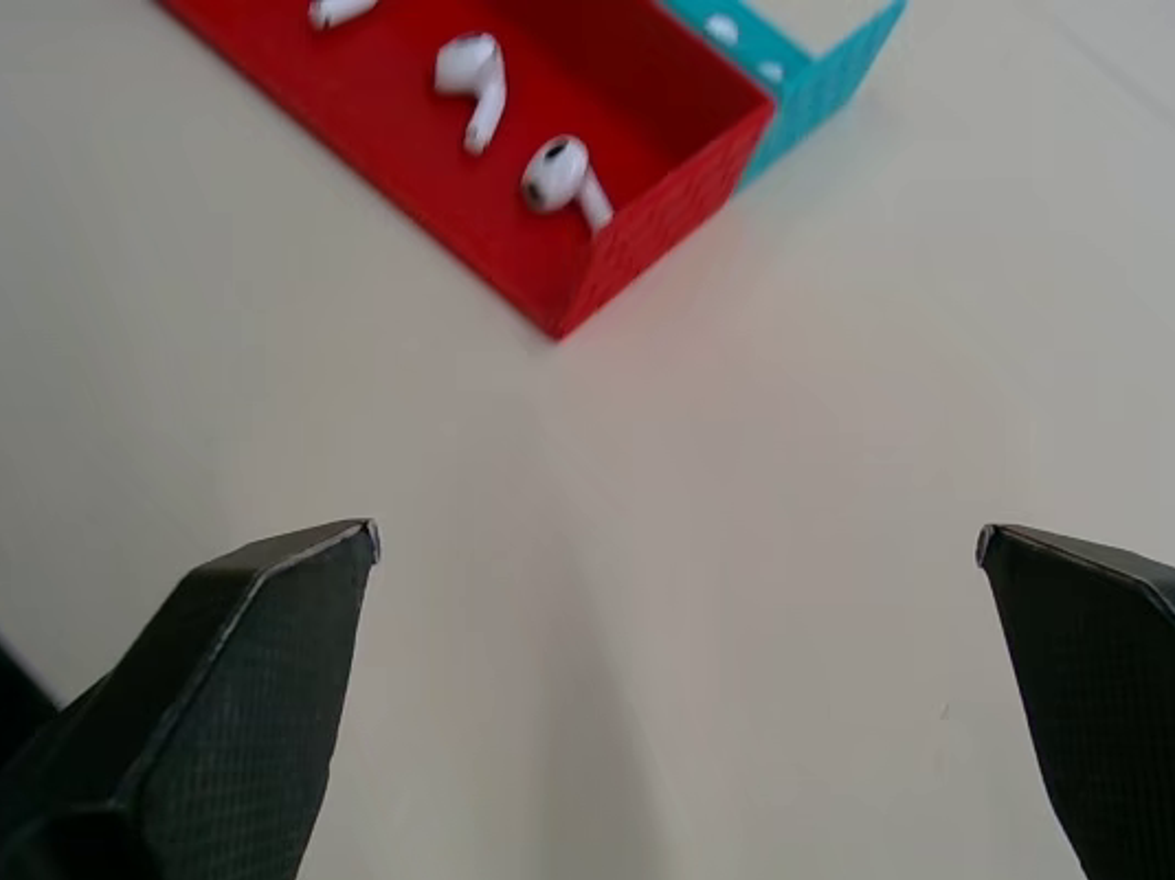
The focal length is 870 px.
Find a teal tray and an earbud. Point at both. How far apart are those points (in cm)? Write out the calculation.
Teal tray: at (811, 88), depth ≈ 25.9 cm
Earbud: at (561, 176), depth ≈ 23.8 cm
Gap across the image ≈ 8.2 cm
Depth gap = 25.9 - 23.8 = 2.1 cm
Straight-line distance = sqrt(gap across the image^2 + depth gap^2) = sqrt(8.2^2 + 2.1^2) = 8.5 cm
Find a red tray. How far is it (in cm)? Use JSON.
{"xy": [611, 104], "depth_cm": 25.9}
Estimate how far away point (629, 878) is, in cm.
17.1
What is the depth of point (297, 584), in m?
0.078
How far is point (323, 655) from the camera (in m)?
0.085
